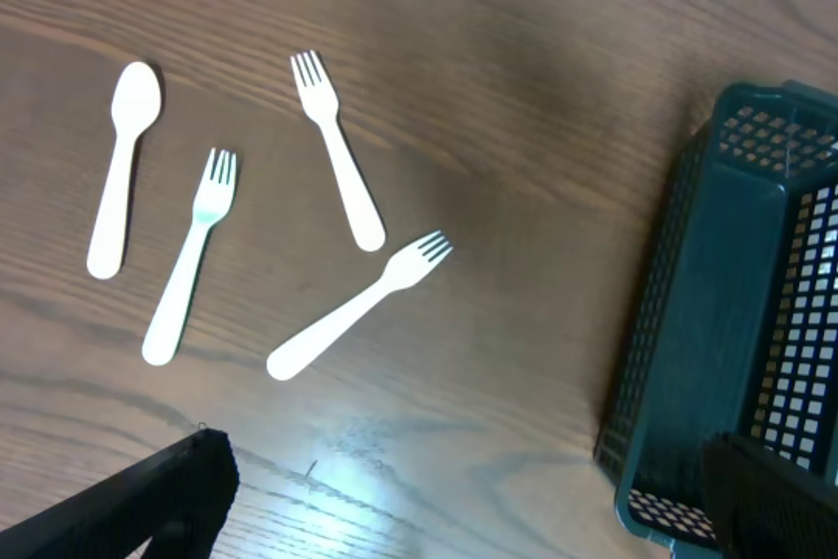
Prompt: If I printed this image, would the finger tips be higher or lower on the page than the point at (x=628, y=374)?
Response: lower

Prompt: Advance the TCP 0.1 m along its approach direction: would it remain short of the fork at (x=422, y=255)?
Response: yes

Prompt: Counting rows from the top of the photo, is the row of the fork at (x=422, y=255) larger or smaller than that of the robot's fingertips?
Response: smaller

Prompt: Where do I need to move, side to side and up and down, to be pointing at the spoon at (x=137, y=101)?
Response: left by 0.245 m, up by 0.028 m

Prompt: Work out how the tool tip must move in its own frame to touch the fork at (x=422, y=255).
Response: left by 0.030 m, down by 0.078 m, forward by 0.278 m

